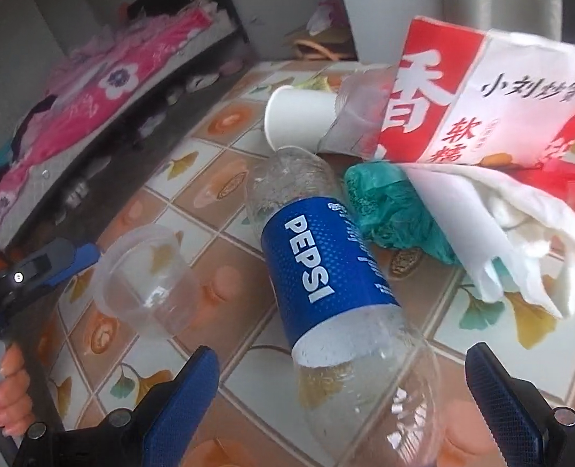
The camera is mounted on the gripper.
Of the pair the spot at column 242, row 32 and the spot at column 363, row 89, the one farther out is the spot at column 242, row 32.
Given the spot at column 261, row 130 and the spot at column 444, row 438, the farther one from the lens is the spot at column 261, row 130.
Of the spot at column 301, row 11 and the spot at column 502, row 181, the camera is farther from the spot at column 301, row 11.
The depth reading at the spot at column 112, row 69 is 1588 millimeters.
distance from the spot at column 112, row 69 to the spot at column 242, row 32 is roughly 900 millimeters
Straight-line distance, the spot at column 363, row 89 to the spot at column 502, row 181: 86 millimeters.
